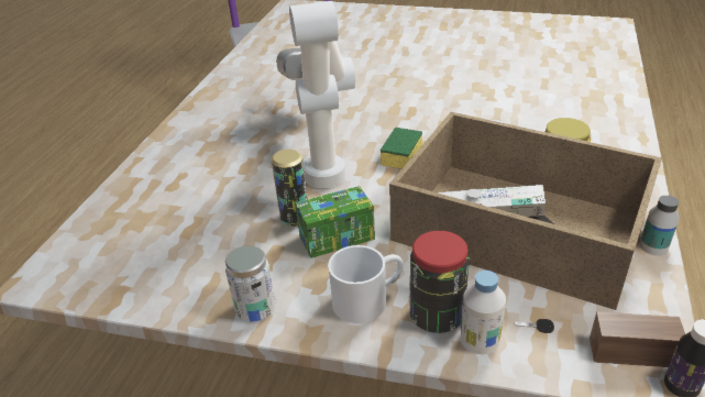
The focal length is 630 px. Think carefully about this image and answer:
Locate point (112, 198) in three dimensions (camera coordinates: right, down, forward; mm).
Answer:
(-459, 1, 1238)

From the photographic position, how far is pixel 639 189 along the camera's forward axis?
1.082 meters

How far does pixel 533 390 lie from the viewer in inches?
32.63

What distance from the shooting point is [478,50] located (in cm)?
170.3

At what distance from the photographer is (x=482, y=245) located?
3.269 feet

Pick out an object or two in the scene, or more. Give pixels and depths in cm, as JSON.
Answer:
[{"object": "bottle", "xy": [693, 360], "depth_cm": 76.4}, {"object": "block", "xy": [635, 339], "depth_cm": 82.2}, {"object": "sponge", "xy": [400, 147], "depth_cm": 125.9}, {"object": "key", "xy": [539, 324], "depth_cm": 91.7}]

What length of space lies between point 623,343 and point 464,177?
0.484m

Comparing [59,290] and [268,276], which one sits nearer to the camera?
[268,276]

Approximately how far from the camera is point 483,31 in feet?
5.911

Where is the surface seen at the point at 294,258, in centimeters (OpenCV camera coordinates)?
(-9.8, 10.2, 106.9)

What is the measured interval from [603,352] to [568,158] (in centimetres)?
39.5

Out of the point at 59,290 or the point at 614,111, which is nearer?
the point at 59,290

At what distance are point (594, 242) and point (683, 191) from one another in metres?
1.689

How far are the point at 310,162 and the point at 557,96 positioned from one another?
63.1 cm

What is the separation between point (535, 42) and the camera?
1.726 m

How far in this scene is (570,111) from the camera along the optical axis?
141.7 centimetres

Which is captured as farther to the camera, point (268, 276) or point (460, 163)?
point (460, 163)

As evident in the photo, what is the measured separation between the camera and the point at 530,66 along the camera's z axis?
1609mm
